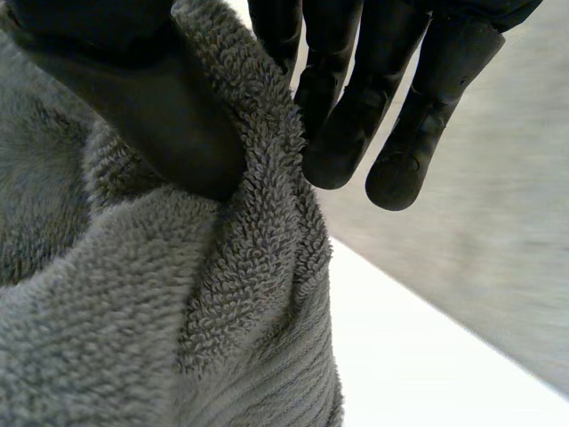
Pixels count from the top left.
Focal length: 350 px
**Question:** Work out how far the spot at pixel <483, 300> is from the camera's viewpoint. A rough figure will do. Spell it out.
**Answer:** forty-nine centimetres

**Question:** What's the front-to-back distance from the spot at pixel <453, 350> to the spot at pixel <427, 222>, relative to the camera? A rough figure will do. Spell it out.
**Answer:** eleven centimetres

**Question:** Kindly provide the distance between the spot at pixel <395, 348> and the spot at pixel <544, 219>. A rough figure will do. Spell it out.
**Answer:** twenty-six centimetres

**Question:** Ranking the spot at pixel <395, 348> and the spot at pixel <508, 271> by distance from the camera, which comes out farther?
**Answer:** the spot at pixel <508, 271>

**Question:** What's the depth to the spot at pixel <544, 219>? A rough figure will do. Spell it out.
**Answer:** forty-four centimetres

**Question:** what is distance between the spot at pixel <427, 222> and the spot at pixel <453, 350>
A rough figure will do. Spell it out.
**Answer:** nineteen centimetres

